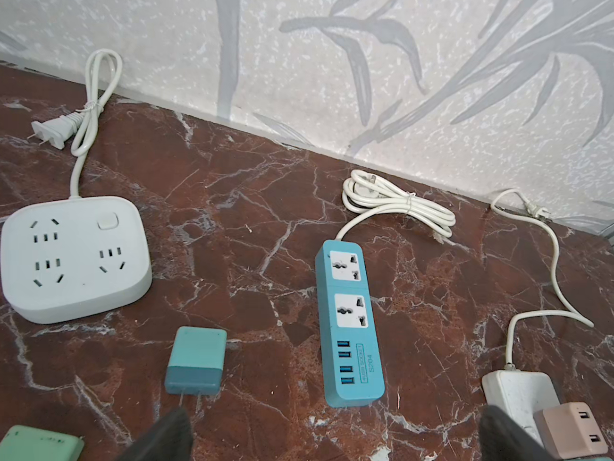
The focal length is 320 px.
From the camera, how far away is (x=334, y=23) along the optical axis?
1.316ft

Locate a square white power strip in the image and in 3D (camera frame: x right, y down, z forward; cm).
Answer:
[74,261], at (-18.9, 2.5, 27.9)

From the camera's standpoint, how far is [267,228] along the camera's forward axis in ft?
1.269

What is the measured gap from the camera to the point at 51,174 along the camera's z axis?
1.158ft

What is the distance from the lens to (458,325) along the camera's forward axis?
38.4 cm

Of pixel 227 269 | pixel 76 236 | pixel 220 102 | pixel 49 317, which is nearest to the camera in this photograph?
pixel 49 317

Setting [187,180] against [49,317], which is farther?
[187,180]

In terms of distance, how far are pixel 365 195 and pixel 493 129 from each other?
0.248 metres

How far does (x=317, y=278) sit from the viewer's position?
35.6 cm

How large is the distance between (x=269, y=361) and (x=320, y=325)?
6.3cm

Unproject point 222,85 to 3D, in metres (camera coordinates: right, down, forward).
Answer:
(-0.116, -0.189, 0.469)

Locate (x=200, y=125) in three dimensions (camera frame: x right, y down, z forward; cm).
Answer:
(-14.2, -13.2, 45.4)

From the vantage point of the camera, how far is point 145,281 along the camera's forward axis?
294 mm

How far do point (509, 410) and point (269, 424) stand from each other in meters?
0.244

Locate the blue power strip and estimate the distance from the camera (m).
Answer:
[349,320], 0.313 m

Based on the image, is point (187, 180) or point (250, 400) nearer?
point (250, 400)

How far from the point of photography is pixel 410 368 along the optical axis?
13.17 inches

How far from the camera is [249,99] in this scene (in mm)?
482

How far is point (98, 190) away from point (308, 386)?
11.34 inches
